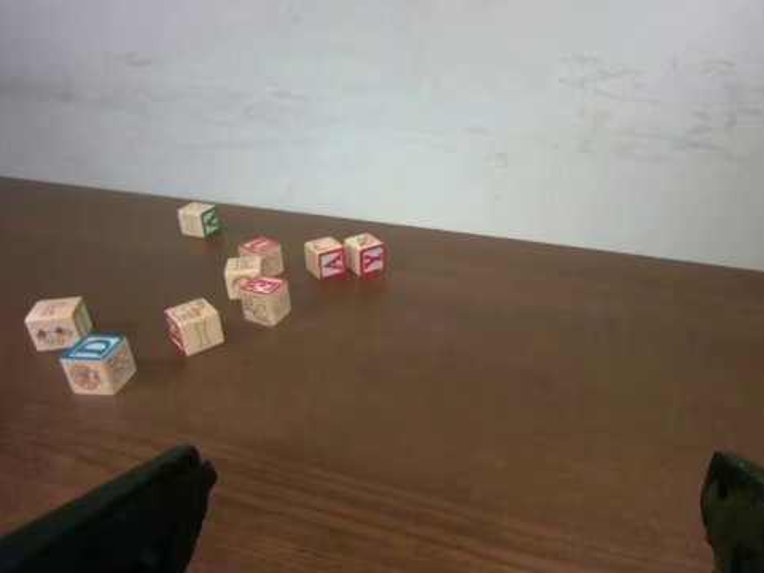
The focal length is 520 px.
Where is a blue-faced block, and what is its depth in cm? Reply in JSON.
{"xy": [97, 363], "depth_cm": 34.4}
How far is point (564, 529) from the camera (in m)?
0.282
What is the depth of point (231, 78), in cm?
61.3
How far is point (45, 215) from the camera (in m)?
0.631
